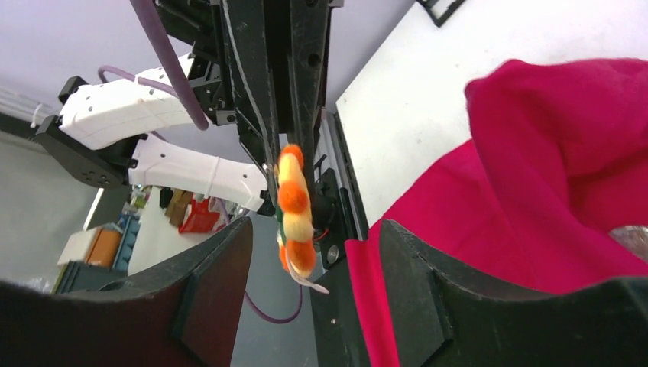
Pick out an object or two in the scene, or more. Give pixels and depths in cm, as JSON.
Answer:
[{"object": "brooch", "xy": [294, 206], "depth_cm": 14.6}, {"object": "red cloth", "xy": [535, 175], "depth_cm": 23.6}]

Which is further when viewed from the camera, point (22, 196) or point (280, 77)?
point (22, 196)

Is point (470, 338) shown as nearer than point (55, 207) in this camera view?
Yes

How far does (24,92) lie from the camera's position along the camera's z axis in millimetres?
670

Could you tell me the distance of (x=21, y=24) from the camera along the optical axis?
57.7 centimetres

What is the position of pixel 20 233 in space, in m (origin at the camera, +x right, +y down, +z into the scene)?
(-2.112, 0.354, 2.295)

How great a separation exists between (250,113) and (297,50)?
0.053m

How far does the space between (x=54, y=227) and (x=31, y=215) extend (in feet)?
0.587

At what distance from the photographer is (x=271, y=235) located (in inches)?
32.04

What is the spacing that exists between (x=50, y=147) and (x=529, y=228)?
1.645 feet

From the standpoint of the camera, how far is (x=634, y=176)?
0.861 feet

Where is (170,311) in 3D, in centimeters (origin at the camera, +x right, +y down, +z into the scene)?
(-3.1, 2.6, 6.8)

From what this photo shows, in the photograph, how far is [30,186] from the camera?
100.99 inches

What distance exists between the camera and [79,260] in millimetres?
2107

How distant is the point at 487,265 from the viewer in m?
0.344

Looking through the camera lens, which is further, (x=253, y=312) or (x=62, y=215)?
(x=62, y=215)

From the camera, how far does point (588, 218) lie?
0.915 feet

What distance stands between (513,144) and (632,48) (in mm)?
174
